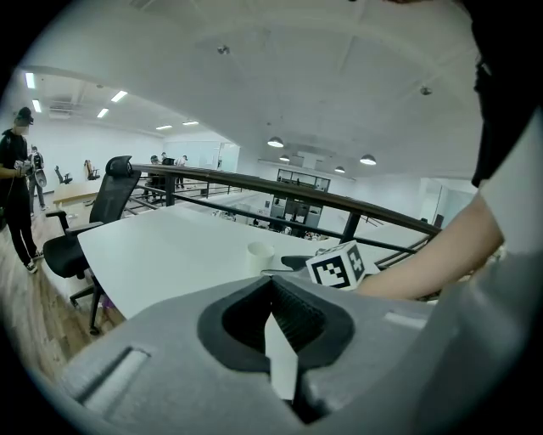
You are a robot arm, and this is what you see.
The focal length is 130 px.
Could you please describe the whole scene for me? The view shows a bright, open indoor space with white walls, ceiling lights and a dark railing running behind a white table. A cup and a cube with black-and-white markers are near the gripper, and someone's arm reaches in from the right. On the left there is a black office chair, with a few people standing farther back.
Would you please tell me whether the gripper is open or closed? The gripper looks open.
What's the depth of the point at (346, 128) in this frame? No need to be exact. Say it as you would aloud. three hundred sixty-three centimetres
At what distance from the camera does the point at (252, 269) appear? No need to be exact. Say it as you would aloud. thirty-five centimetres
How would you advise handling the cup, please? Grip it gently and keep it upright.
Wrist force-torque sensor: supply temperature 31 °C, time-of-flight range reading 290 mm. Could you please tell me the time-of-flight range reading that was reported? 290 mm.
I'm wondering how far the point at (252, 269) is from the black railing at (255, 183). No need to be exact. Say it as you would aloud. fifty-three centimetres
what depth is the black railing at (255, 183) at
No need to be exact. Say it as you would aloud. seventy-five centimetres
